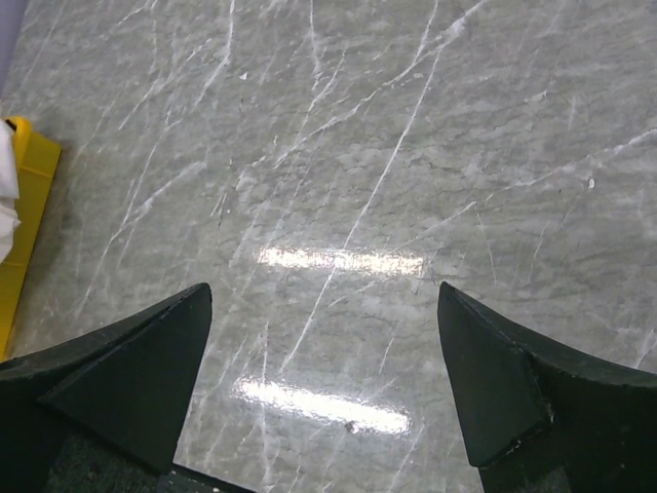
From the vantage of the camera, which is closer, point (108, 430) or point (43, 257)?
point (108, 430)

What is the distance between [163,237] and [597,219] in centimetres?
42.0

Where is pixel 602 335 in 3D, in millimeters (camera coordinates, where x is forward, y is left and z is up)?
(276, -184, -63)

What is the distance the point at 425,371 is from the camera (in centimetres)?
31.7

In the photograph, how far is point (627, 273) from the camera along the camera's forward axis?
0.28 meters

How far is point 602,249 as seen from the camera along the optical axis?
0.940 feet

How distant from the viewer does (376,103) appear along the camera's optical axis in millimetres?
383

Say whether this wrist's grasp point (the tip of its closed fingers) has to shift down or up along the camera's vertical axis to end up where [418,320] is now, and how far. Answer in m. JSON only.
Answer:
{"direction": "down", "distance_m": 0.043}

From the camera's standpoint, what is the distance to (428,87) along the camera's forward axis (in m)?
0.36

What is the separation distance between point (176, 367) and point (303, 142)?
321mm

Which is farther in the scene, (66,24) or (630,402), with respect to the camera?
(66,24)

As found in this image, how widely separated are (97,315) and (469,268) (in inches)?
16.68

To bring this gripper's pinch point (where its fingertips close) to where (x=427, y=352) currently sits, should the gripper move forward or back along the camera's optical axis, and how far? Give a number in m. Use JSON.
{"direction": "forward", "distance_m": 0.170}

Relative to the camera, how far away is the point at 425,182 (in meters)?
0.35

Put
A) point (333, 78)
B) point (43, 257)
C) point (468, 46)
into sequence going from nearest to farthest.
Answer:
point (468, 46), point (333, 78), point (43, 257)

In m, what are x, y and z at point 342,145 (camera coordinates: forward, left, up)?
(0.388, -0.005, 0.095)

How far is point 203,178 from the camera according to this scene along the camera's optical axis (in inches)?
17.69

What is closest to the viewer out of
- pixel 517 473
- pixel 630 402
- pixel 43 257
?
pixel 630 402

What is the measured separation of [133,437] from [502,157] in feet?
1.04

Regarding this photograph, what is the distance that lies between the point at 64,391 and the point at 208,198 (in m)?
0.39

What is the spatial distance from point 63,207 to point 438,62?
50.8cm

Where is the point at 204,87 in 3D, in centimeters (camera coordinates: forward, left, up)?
(47.9, 15.8, 18.7)

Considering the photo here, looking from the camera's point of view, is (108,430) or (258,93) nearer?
(108,430)

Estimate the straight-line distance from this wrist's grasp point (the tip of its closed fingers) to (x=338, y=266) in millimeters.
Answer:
215

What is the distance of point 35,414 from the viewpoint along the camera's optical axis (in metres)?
0.06

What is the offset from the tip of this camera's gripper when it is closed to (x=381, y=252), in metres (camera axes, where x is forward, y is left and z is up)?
(0.202, -0.044, 0.012)

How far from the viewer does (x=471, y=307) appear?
116 millimetres
